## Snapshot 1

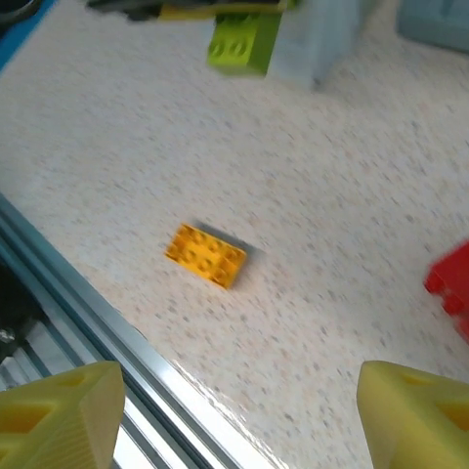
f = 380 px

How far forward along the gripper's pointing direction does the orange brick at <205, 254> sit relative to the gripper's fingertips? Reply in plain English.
Roughly 0.187m.
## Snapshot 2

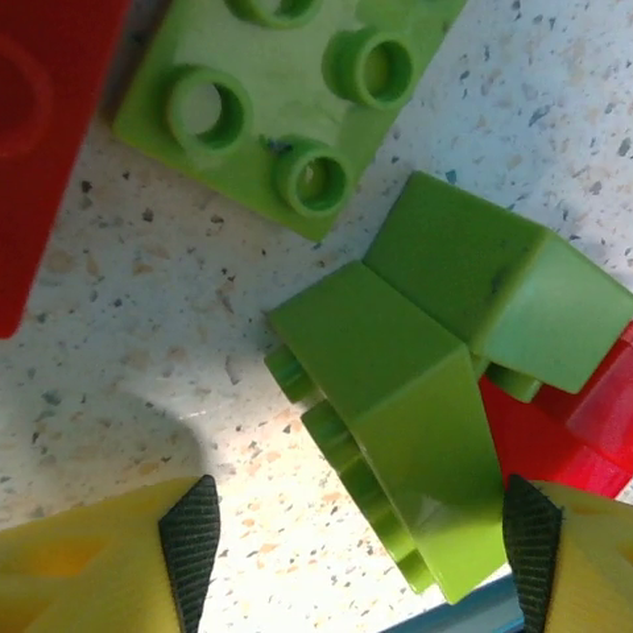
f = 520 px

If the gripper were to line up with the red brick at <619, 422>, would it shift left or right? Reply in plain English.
Right for the red brick at <619, 422>.
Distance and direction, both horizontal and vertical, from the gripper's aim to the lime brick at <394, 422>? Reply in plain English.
Adjust 0.004m to the right and 0.029m up.
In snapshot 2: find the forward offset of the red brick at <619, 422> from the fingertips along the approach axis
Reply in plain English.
About 0.014m along the axis.
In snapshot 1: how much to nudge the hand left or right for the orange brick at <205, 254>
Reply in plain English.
Estimate: 0.024m to the left.
